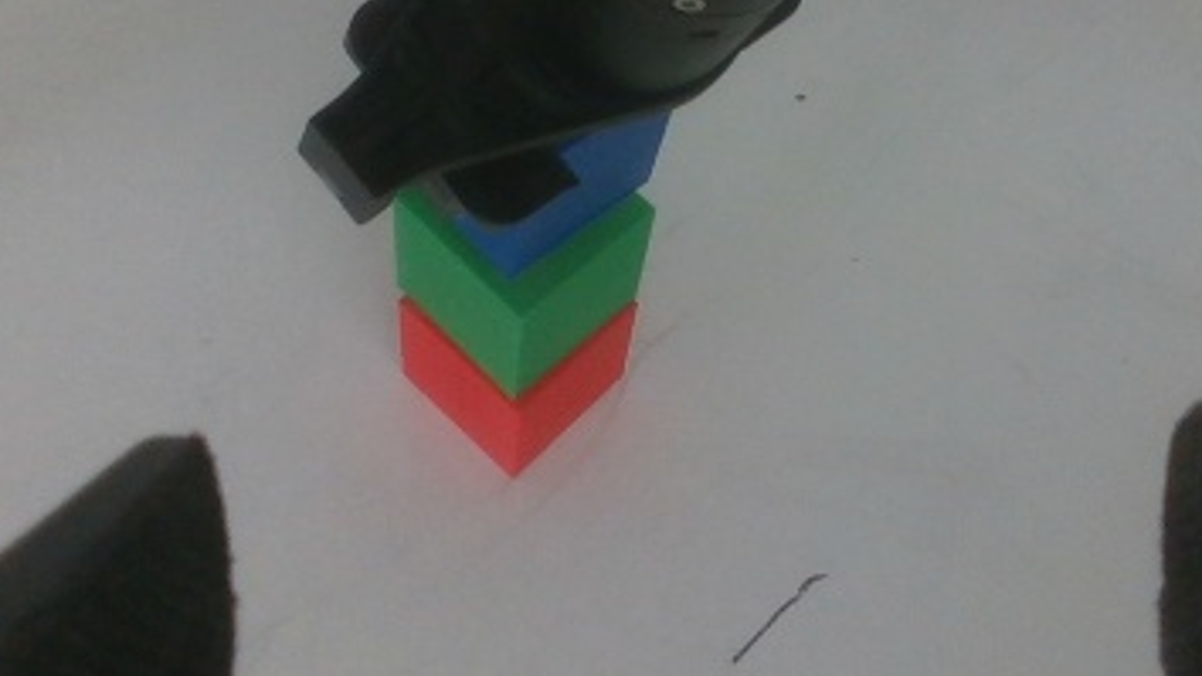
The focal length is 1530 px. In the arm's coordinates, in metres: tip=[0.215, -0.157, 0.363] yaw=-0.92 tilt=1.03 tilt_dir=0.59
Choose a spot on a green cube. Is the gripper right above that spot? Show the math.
Green cube: at (524, 317)
Where the gripper would land: below the picture
Offset right in the picture ~ -0.019 m
Offset up in the picture ~ 0.154 m
Picture right, in the arm's axes = (cos(yaw), sin(yaw)) = (cos(-0.92), sin(-0.92)) = (0.606, -0.796)
Picture up, in the arm's axes = (-sin(yaw), cos(yaw)) = (0.796, 0.606)
Move = offset right * picture right + offset up * picture up = -0.019 * (0.606, -0.796) + 0.154 * (0.796, 0.606) = (0.111, 0.108) m
Target = tip + move = (0.215, -0.157) + (0.111, 0.108) = (0.326, -0.049) m
Length of the move = sqrt(0.111**2 + 0.108**2) = 0.155 m
Lined up (within 0.02 m)? 0.155 >= 0.02, so no
